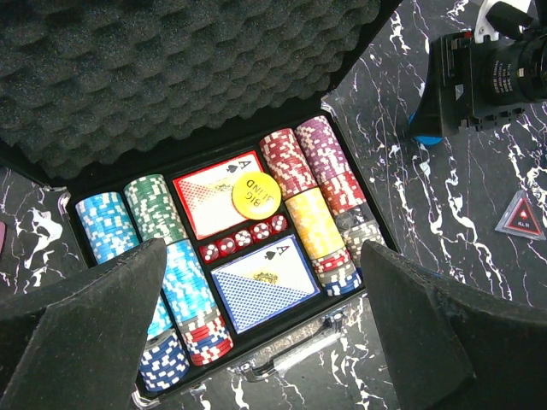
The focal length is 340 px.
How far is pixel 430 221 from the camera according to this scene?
1.376 feet

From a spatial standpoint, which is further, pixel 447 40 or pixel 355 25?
pixel 447 40

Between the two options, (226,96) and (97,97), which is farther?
(226,96)

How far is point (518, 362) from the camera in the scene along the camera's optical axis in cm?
5.8

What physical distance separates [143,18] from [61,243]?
0.805 ft

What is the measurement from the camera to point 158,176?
0.319m

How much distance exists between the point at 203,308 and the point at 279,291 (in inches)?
2.97

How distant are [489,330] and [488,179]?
0.467 meters

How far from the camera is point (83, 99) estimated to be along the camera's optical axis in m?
0.212

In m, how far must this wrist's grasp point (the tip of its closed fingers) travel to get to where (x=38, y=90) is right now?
0.158

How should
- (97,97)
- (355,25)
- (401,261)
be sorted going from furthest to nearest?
(355,25)
(97,97)
(401,261)

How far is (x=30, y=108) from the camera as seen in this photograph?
0.197 metres

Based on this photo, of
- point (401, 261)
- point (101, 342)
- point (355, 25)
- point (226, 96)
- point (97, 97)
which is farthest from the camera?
point (226, 96)

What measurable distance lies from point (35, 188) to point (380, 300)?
346 mm

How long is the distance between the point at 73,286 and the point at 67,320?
0.016m

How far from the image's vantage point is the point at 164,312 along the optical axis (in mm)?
302

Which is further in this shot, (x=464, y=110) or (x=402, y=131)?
(x=402, y=131)

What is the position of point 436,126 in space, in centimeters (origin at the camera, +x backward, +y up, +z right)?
(-37.8, 9.2, 19.2)

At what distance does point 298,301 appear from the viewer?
1.088 feet

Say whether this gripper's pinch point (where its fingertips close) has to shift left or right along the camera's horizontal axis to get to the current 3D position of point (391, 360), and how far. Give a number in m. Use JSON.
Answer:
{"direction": "right", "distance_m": 0.045}

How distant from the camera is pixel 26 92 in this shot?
0.607ft

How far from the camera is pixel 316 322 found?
359mm

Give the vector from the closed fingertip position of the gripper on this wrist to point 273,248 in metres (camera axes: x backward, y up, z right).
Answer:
(-0.187, -0.023, 0.009)

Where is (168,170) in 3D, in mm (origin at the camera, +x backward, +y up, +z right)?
(-329, 37, -97)

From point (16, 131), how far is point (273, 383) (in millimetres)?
313

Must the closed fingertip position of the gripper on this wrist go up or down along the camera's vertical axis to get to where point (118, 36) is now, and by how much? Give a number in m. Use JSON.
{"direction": "up", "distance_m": 0.110}

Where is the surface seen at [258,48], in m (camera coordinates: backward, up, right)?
(-0.245, 0.118, -0.006)
